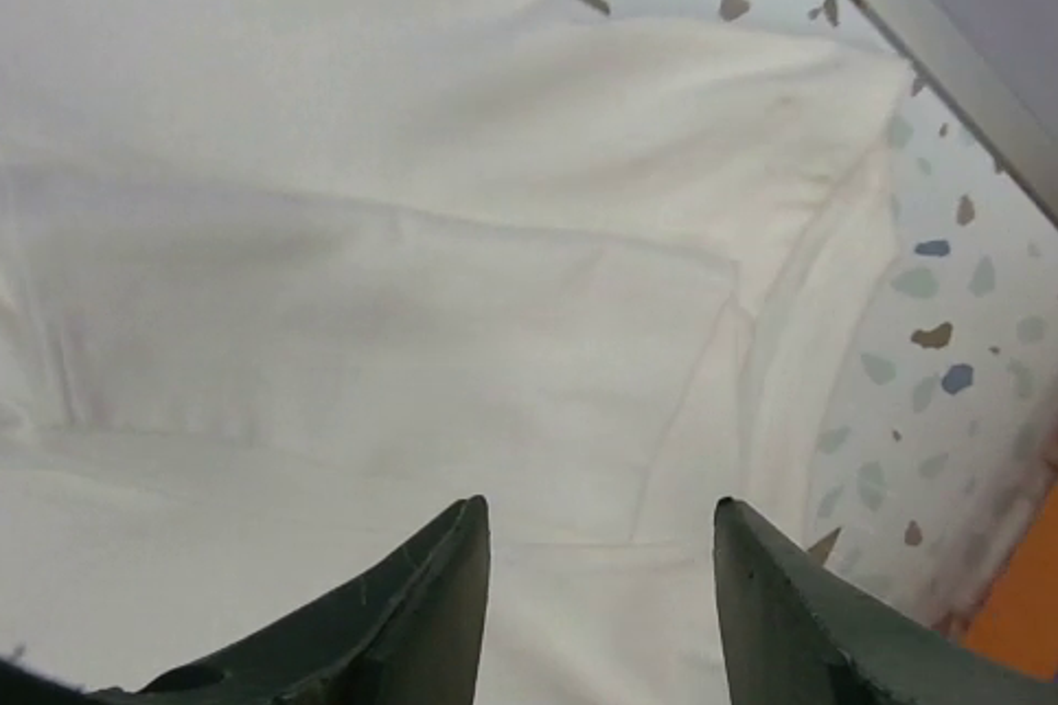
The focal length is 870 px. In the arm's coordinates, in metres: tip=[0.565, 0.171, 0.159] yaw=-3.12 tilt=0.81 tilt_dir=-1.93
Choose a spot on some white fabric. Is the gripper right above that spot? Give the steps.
White fabric: pixel (178, 401)
Where the gripper would land: (447, 416)
Gap right in the picture ≈ -0.078 m
Gap up in the picture ≈ 0.009 m
Picture right, in the arm's axes = (cos(yaw), sin(yaw)) = (cos(-3.12), sin(-3.12)) = (-1.000, -0.022)
Picture up, in the arm's axes = (-sin(yaw), cos(yaw)) = (0.022, -1.000)
Move = gap right × picture right + gap up × picture up = -0.078 × (-1.000, -0.022) + 0.009 × (0.022, -1.000) = (0.078, -0.007) m
Goal = tip + move = (0.565, 0.171) + (0.078, -0.007) = (0.643, 0.164) m
Distance to move = √(0.078² + (-0.007)²) = 0.078 m
Lined up (within 0.02 m)? 0.078 ≥ 0.02, so no
